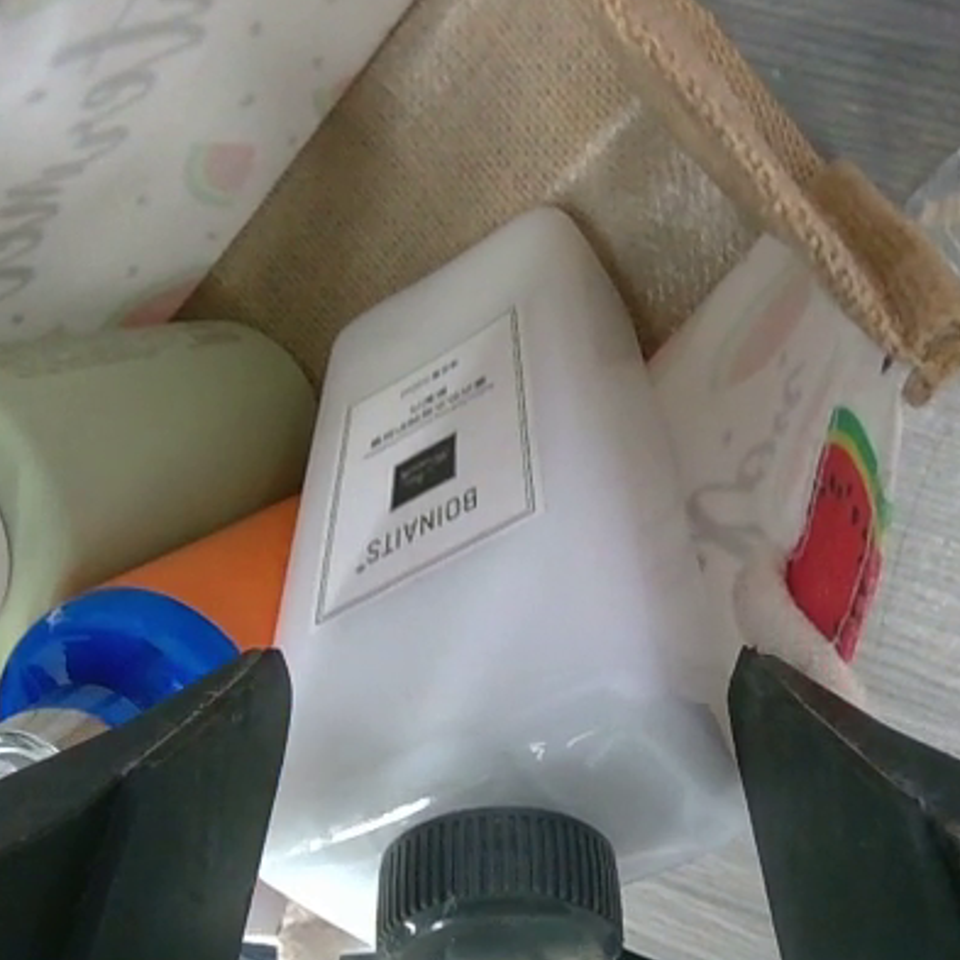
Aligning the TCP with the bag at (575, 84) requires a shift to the right.
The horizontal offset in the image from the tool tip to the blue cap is 69 mm to the left.
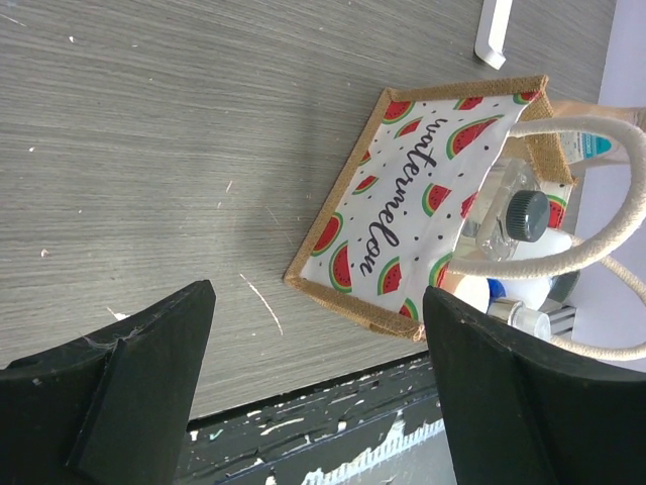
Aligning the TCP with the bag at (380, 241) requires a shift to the right.
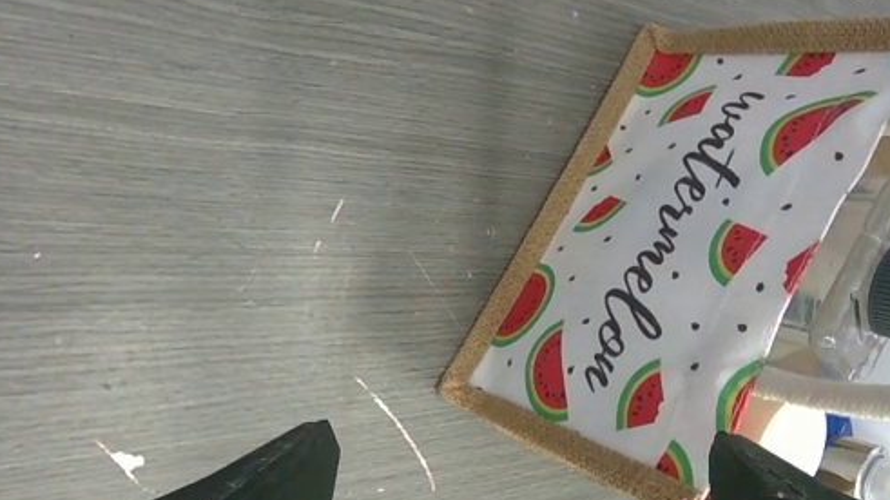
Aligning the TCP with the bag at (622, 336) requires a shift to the right.
